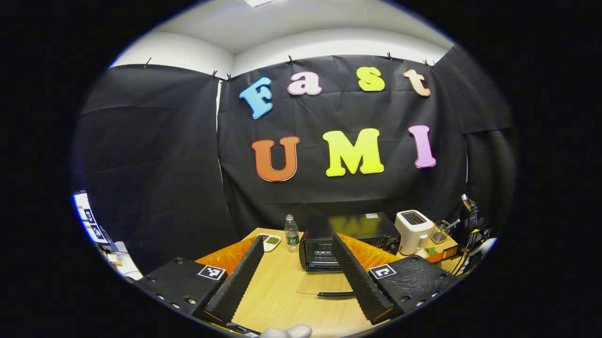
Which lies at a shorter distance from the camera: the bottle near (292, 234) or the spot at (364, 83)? the bottle near (292, 234)
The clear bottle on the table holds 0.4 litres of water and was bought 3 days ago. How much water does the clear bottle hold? 0.4 litres
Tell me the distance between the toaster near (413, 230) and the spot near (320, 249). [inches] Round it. about 14 inches
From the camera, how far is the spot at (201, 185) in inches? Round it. about 29 inches
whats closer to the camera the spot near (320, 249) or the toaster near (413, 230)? the toaster
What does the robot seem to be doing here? Its gripper seems to be positioned over a table of household items, but the exact task isn't clear.
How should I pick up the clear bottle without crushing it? Grip its sides gently, keeping it upright.
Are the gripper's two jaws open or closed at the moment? The two jaws are open, with a wide gap between them.
